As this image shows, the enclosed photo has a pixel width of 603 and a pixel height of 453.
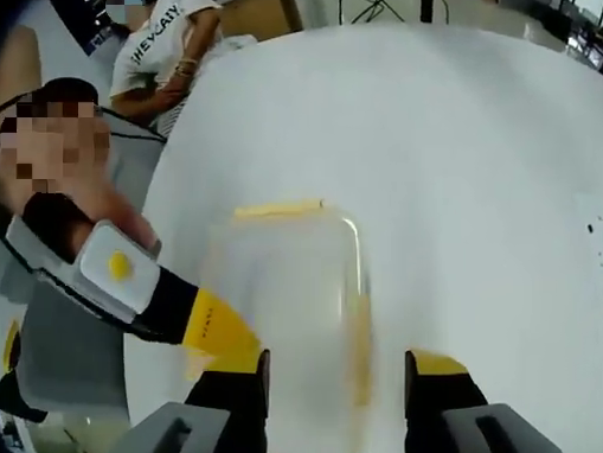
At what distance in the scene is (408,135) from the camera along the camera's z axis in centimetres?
24.5

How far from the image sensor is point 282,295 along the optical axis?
213 millimetres

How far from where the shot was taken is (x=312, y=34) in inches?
16.18

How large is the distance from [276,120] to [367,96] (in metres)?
0.121

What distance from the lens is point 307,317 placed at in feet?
0.655

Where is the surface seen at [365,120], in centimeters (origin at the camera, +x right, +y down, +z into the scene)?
(7.1, -12.5, 26.8)

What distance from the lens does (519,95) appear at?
0.762 feet

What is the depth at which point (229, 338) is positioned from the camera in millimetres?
96

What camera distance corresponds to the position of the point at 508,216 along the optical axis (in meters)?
0.181

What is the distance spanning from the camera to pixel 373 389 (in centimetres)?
16.1

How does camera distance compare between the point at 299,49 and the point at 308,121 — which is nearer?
the point at 308,121

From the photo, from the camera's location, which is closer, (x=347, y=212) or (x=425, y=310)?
(x=425, y=310)

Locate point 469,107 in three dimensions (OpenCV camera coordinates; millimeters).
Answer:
(208, -159, 242)

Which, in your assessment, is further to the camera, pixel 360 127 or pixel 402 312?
pixel 360 127

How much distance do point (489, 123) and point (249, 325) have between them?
0.351 metres

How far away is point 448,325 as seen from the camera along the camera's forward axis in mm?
164

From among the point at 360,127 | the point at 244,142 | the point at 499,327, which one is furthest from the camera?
the point at 244,142

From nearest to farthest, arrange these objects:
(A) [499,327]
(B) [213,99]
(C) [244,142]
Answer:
(A) [499,327], (C) [244,142], (B) [213,99]

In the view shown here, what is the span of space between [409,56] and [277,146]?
0.268 m

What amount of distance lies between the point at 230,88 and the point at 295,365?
1.398 feet

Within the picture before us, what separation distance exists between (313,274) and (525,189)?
0.787ft

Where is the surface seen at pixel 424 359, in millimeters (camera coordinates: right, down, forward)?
(52, 57, 87)

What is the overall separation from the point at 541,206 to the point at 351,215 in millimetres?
210
